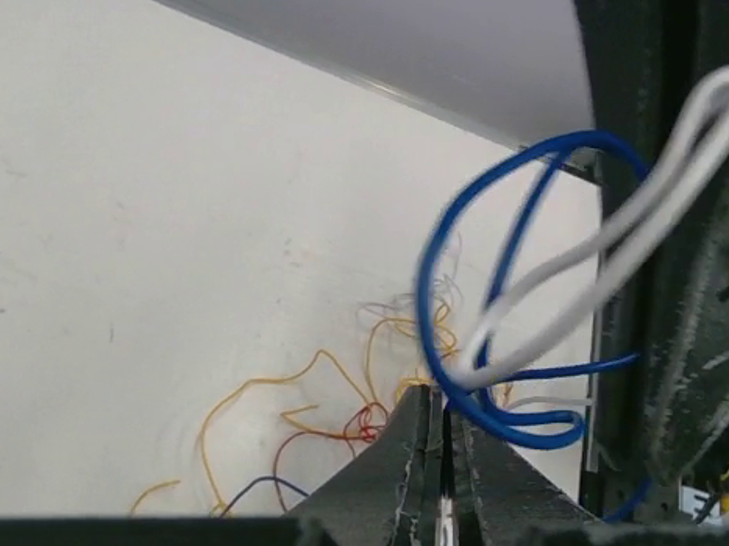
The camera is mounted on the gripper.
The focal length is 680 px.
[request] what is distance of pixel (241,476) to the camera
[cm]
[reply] around 43.5cm
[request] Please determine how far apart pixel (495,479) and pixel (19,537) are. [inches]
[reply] around 2.5in
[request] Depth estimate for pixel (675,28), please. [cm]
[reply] around 11.5cm
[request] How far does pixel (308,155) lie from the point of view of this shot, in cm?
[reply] around 56.2cm
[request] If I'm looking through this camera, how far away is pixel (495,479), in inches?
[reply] around 3.4in
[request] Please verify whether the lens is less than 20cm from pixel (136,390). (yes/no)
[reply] no
